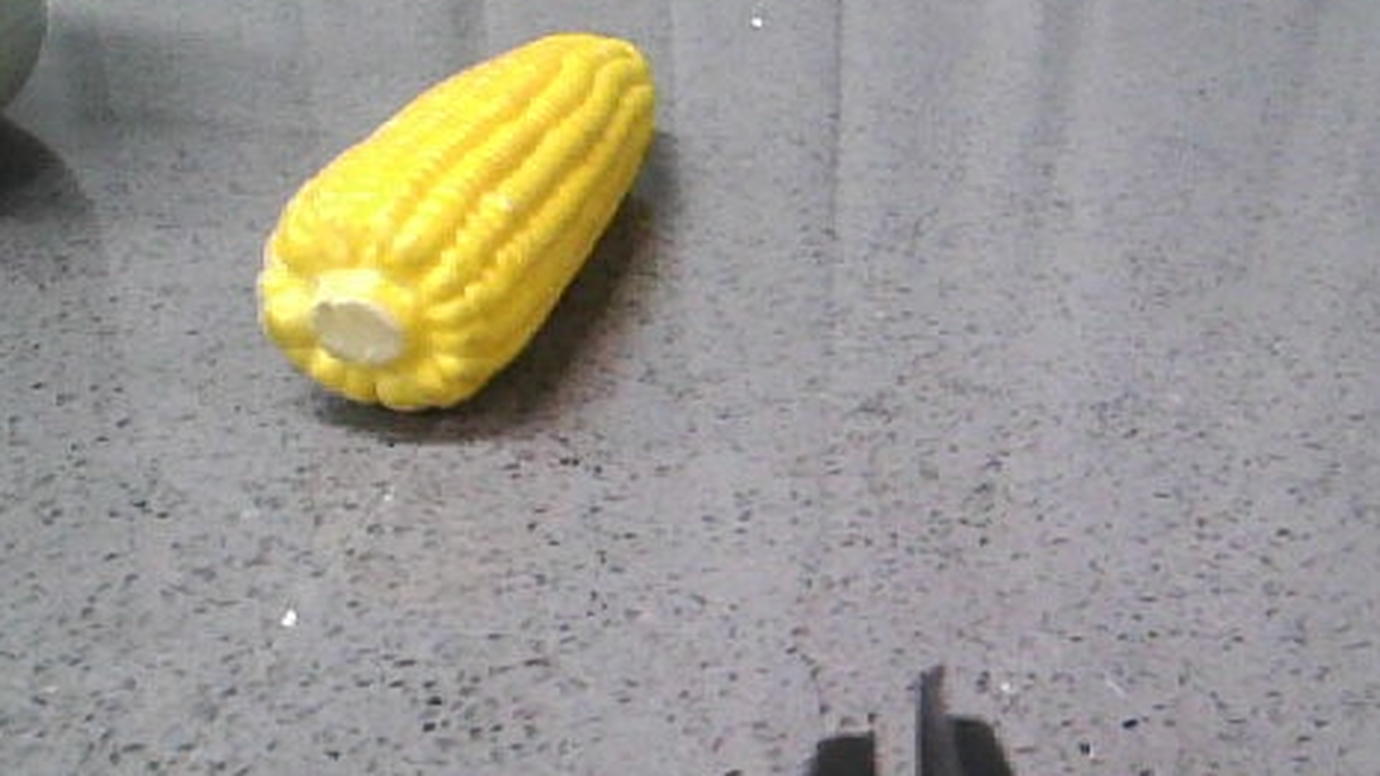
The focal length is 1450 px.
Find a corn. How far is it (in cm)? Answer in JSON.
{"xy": [427, 253], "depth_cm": 26.9}
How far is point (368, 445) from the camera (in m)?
0.284
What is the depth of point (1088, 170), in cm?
43.9
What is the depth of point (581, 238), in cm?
32.1
